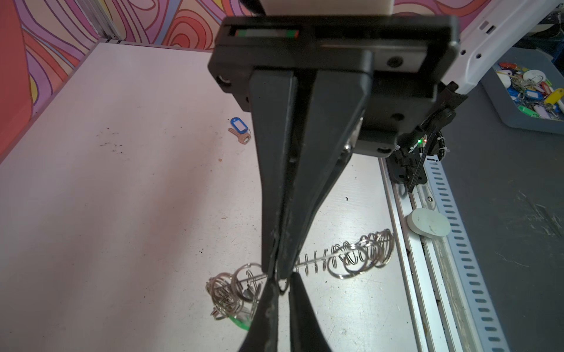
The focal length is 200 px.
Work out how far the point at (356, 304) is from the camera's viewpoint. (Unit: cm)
29.0 cm
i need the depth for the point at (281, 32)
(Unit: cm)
8.4 cm
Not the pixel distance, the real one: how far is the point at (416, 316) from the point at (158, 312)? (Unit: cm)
36.7 cm
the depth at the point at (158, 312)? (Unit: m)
0.269 m
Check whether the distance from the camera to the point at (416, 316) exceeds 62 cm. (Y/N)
N
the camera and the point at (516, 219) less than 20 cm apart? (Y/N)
N
